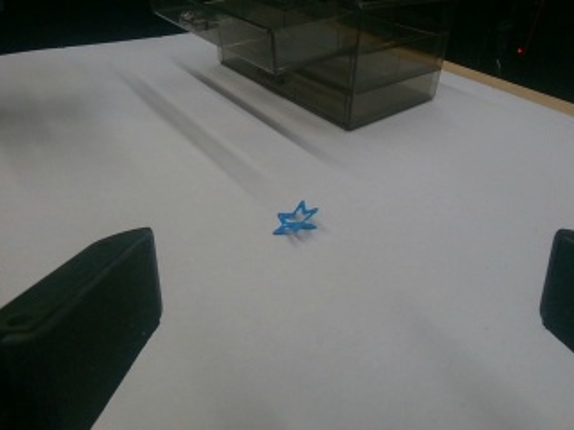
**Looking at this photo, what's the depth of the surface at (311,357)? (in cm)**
Close to 18.0 centimeters.

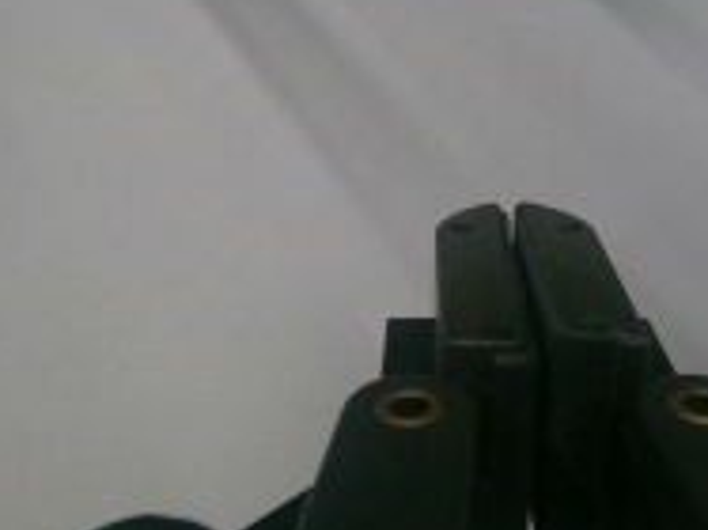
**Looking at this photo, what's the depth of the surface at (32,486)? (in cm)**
Close to 16.2 centimeters.

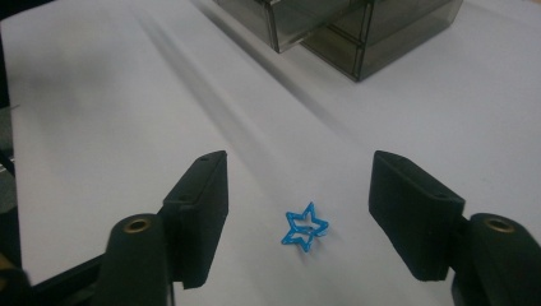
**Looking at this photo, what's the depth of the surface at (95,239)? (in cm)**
Close to 18.4 centimeters.

